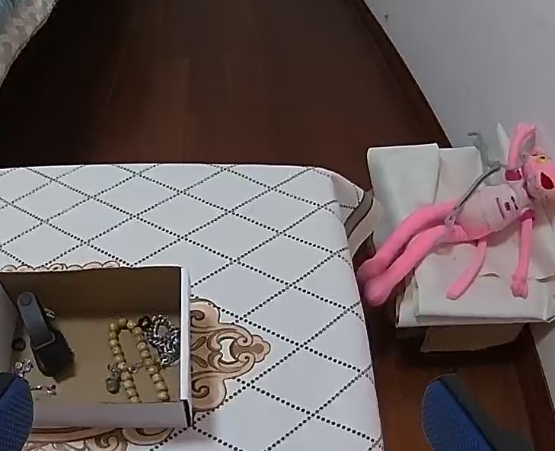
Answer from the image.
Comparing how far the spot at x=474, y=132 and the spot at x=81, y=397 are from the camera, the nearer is the spot at x=81, y=397.
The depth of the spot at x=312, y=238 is 20 in.
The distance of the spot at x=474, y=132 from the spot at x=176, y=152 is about 30 in.
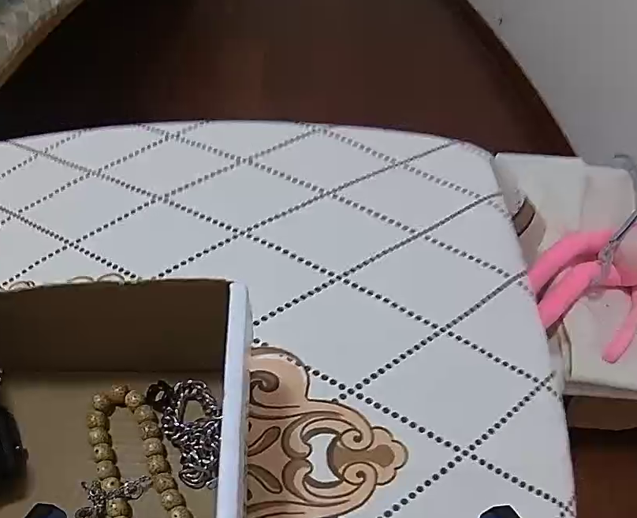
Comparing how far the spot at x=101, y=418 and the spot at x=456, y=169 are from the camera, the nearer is the spot at x=101, y=418.
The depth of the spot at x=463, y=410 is 9 in.
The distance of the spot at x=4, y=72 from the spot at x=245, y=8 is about 47 in.
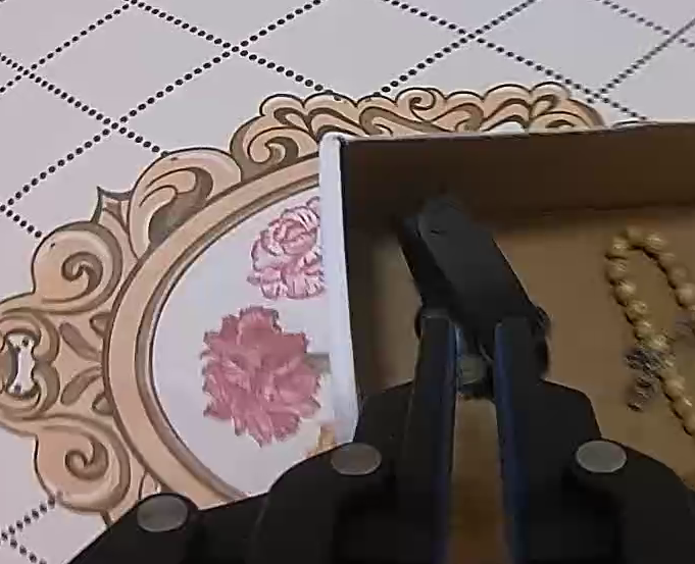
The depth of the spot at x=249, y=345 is 9 in.
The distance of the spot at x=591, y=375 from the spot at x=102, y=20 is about 10 in.
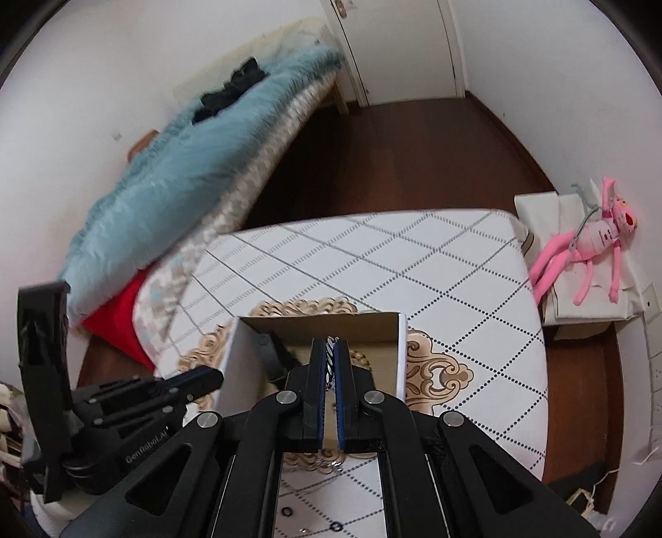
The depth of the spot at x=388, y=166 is 46 in.
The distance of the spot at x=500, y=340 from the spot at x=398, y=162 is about 47 in.
